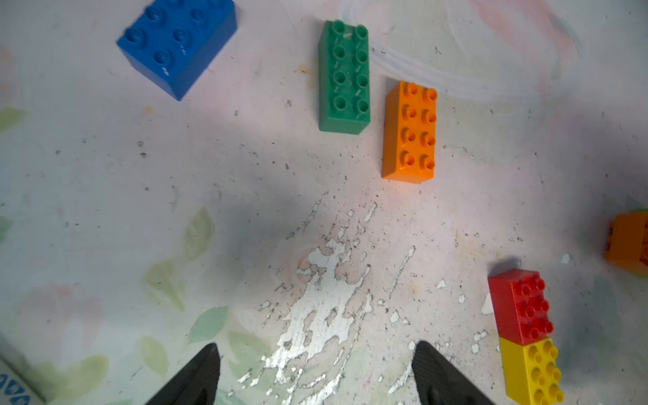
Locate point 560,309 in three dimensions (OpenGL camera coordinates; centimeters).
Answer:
(23.1, -8.2, -21.5)

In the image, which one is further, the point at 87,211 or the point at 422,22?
the point at 422,22

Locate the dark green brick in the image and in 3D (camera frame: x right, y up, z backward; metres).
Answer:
(344, 76), at (0.018, 0.087, -0.152)

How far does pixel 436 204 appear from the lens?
0.19 meters

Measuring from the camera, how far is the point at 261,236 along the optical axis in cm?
15.5

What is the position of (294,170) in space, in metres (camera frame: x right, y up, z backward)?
(-0.016, 0.031, -0.164)

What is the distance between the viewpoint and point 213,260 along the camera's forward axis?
14.8cm

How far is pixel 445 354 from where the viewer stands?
0.599ft

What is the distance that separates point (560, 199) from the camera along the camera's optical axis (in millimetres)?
223

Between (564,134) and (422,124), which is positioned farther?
(564,134)

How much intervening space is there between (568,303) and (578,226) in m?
0.07

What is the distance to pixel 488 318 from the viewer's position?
0.20 metres

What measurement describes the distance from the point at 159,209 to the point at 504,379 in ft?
0.97

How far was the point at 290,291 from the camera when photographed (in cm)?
15.8

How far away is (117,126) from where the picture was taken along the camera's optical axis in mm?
140

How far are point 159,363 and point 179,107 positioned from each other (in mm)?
150

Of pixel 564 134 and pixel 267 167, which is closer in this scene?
pixel 267 167

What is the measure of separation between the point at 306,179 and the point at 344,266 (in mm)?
66
